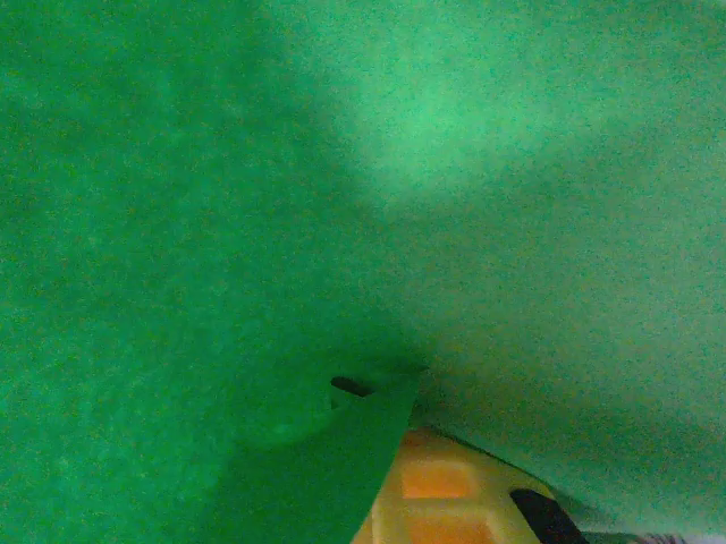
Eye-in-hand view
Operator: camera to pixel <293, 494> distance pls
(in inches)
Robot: Approximately 2.0 in.
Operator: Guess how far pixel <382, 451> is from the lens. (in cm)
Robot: 5.3 cm, roughly.
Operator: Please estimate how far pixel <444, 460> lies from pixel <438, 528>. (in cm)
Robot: Estimated: 1.4 cm.
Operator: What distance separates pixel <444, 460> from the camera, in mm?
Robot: It's 71 mm away.
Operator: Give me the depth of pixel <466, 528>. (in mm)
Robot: 59 mm, roughly.
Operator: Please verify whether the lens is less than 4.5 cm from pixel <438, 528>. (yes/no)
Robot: no
